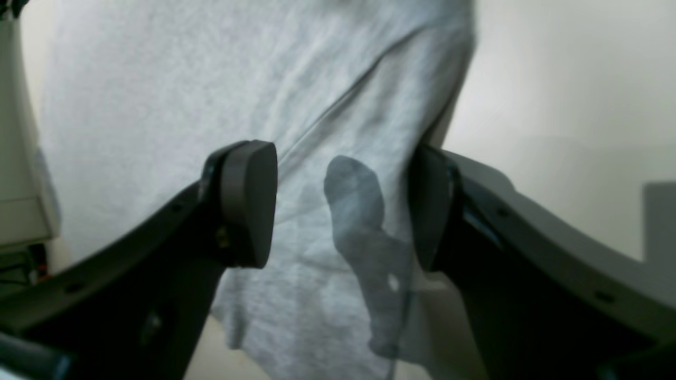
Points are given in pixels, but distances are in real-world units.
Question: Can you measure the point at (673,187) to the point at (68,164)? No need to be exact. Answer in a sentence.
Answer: They're about 50 cm apart.

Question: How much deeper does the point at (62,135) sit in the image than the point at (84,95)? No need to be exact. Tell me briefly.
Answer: By about 6 cm.

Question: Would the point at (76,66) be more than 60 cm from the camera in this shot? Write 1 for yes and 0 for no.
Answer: 0

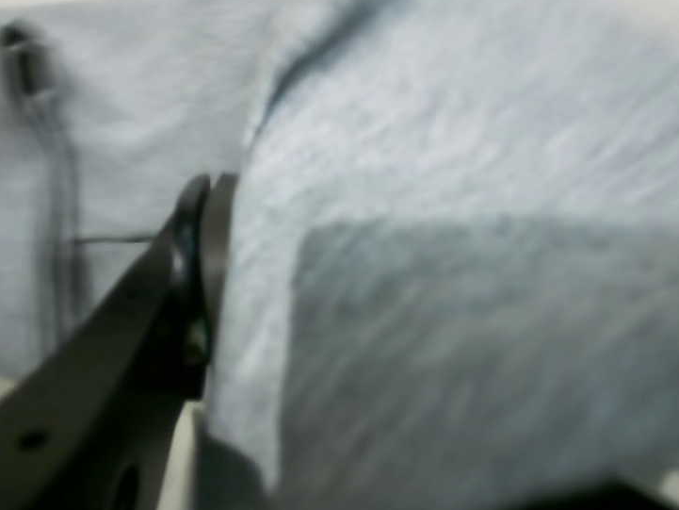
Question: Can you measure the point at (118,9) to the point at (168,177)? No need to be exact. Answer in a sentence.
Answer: They're about 7 cm apart.

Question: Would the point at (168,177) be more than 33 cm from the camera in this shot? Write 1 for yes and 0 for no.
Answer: 0

